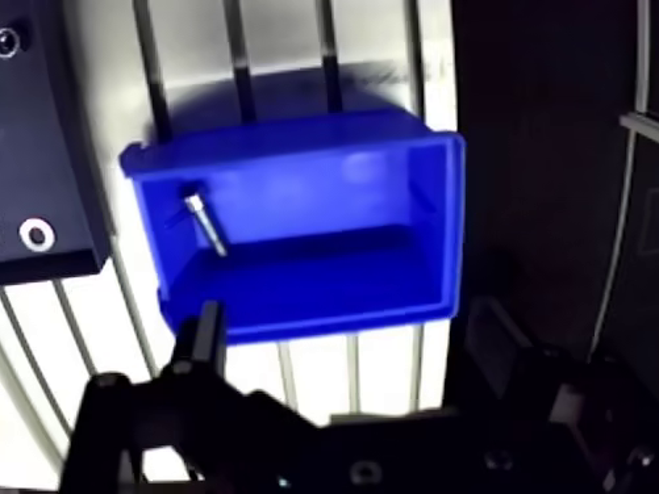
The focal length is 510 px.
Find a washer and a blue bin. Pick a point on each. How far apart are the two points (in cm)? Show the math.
Washer: at (34, 224), depth ~ 30.3 cm
Blue bin: at (329, 189), depth ~ 30.4 cm
Gap in the image plane ~ 18.8 cm
Depth gap = 30.4 - 30.3 = 0.1 cm
Distance = sqrt(gap in the image plane**2 + depth gap**2) = sqrt(18.8**2 + 0.1**2) = 18.8 cm
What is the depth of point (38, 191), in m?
0.296
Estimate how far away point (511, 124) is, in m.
1.208
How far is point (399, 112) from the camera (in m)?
0.269
